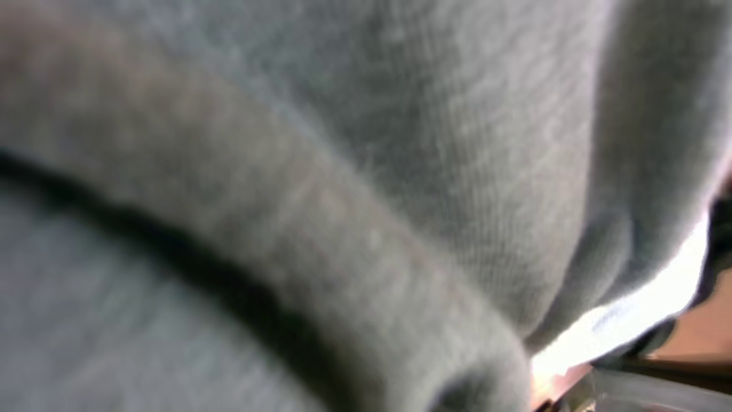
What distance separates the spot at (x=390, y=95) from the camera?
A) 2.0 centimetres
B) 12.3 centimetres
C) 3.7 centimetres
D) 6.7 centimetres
D

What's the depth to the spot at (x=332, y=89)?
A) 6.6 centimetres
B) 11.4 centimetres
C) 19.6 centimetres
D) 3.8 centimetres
A

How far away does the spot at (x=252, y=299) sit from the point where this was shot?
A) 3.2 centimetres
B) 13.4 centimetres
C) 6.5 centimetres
C

